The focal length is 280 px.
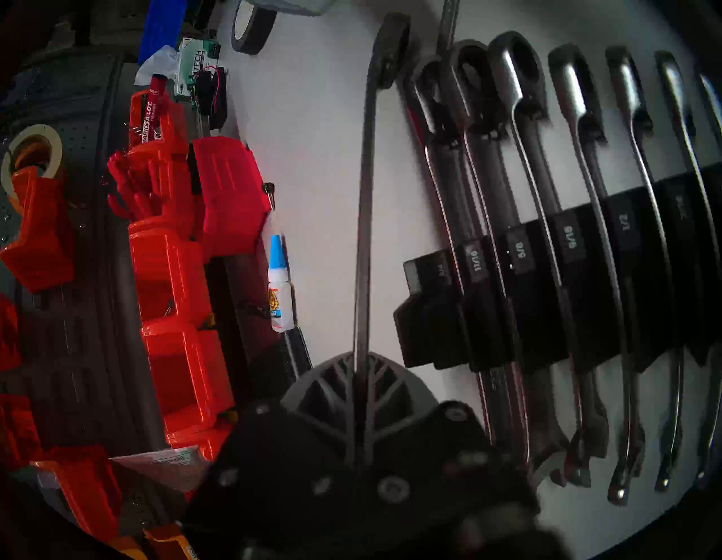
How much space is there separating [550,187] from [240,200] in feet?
0.99

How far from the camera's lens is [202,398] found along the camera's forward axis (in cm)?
24.1

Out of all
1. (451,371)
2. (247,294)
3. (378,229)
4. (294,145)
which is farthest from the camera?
(247,294)

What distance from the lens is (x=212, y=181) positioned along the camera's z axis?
295 mm

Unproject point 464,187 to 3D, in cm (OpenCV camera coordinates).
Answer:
(5.1, -4.5, 13.0)

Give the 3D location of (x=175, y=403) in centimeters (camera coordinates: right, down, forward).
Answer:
(-25.3, 16.7, 34.0)

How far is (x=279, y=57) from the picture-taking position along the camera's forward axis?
0.27 m

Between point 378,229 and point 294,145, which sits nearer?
point 378,229

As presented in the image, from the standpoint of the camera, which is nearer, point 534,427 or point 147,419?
point 534,427

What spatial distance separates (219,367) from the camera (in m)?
0.27

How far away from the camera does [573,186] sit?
9.8cm

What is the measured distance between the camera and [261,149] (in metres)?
0.33

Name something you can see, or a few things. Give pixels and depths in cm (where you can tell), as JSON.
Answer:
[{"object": "shaft", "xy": [364, 219]}, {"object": "glue bottle", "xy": [280, 289], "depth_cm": 29.7}, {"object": "rack", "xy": [433, 332], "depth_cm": 12.3}]

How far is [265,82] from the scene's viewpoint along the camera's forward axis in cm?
30.1

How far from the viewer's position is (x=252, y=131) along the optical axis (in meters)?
0.35

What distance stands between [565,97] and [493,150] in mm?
40

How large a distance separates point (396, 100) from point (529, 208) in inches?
4.22

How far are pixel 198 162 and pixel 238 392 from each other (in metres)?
0.39
